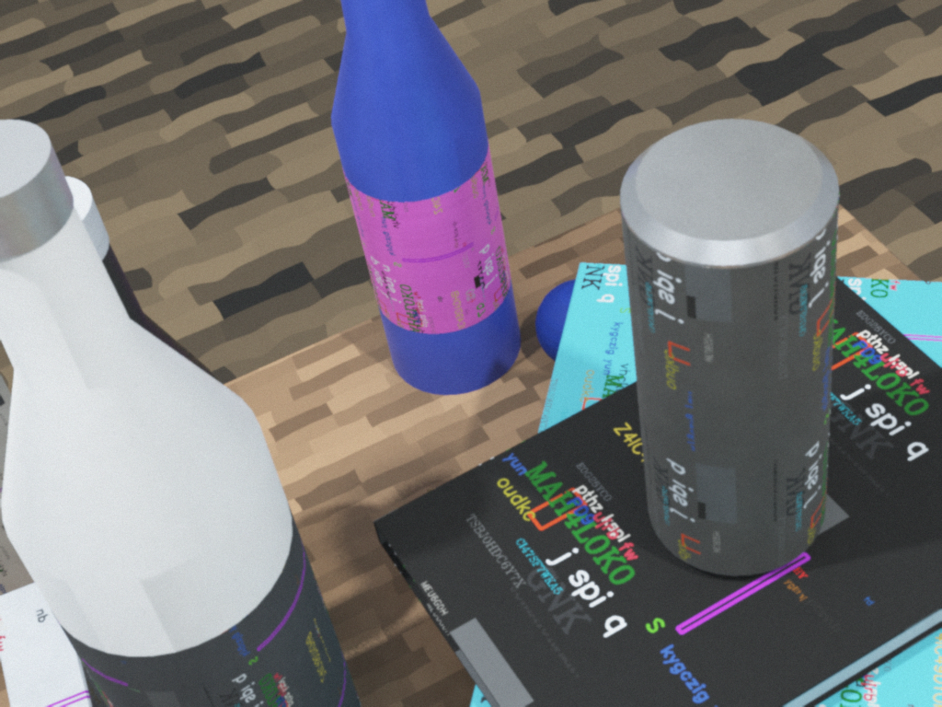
**Question:** At what distance from the camera does the can seen at (733,339) appear? Roughly is fine.
**Answer:** about 39 cm

**Question:** Give an estimate of the distance between the can seen at (733,339) and the point at (195,233). Roughly is fine.
**Answer:** about 140 cm

**Question:** I want to know how far the point at (384,602) is from the camera. Roughly is fine.
**Answer:** about 63 cm

**Question:** Check whether the point at (195,233) lies at a greater depth than the point at (288,646). Yes or no?
**Answer:** yes

**Question:** From the camera, how far is the point at (928,275)? Roughly is fine.
**Answer:** about 153 cm

**Question:** Tell me how far into the scene the point at (804,422) sits, measured from the camera. Roughly is fine.
**Answer:** about 42 cm

**Question:** Quick one: depth of the point at (17,499)? Roughly is fine.
**Answer:** about 42 cm

